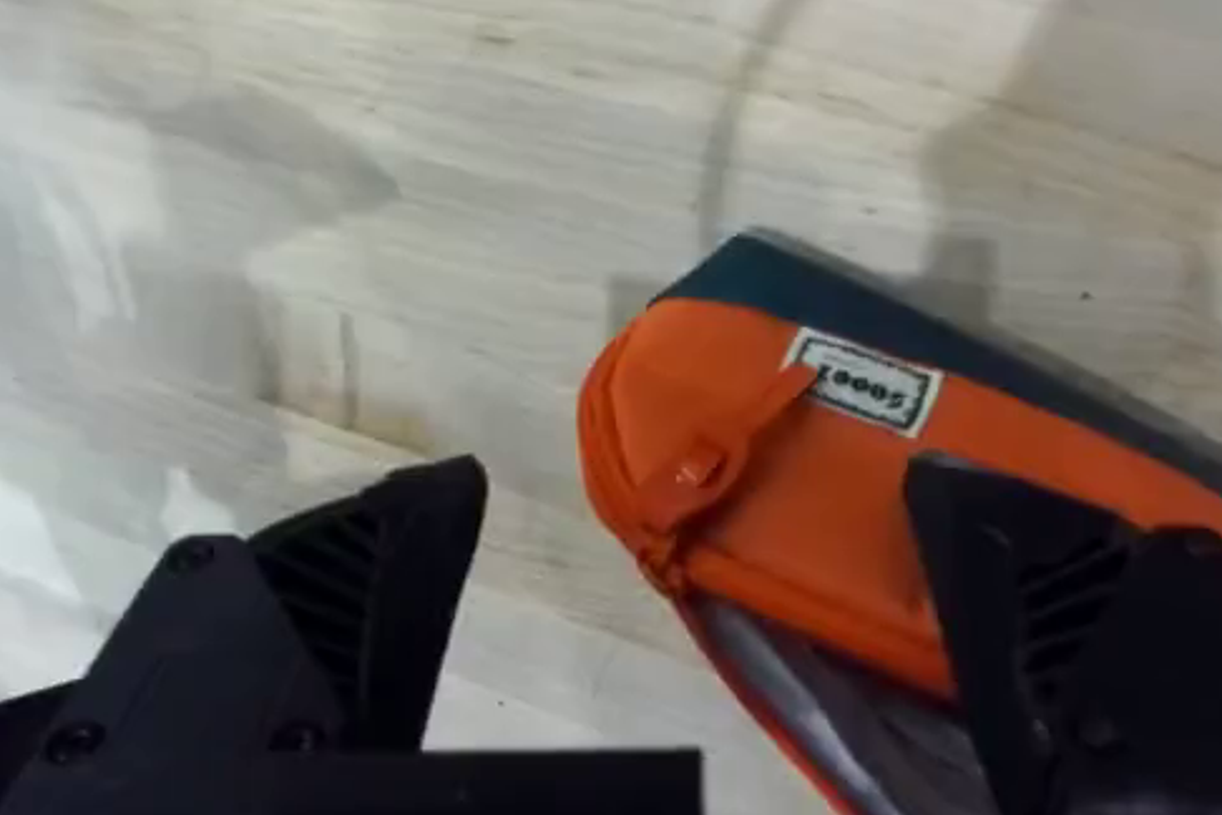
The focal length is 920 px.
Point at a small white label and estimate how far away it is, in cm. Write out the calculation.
Pixel: (881, 388)
Edge pixels: (788, 352), (931, 407)
Apparent span = sqrt((931 - 788)^2 + (407 - 352)^2) = 153 px
Actual span: about 3.7 cm
Depth = focal length * actual span / apparent span = 920 * 3.7 / 153 = 22.2 cm
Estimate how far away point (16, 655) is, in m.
0.462
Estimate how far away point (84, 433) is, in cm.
38.8
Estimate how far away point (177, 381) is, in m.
0.360
